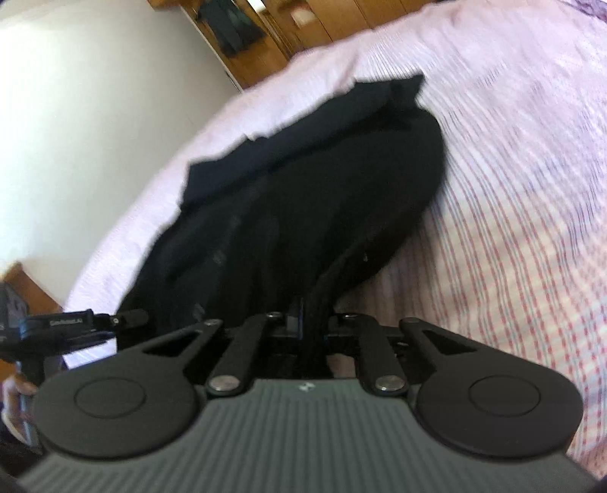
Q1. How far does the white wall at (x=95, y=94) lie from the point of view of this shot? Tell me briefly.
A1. 177.9 cm from the camera.

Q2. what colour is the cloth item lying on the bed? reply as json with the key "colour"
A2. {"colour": "black"}

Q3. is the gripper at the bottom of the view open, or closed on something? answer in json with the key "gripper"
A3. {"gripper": "closed"}

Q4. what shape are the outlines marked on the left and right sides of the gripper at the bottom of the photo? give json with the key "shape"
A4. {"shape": "circle"}

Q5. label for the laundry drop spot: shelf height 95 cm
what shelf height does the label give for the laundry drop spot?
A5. the label gives a shelf height of 95 cm.

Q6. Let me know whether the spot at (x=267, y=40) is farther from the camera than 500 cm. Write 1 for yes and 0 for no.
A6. 0

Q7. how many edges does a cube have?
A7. 12 edges

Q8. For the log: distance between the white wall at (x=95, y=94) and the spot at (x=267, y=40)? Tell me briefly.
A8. ~214.4 cm

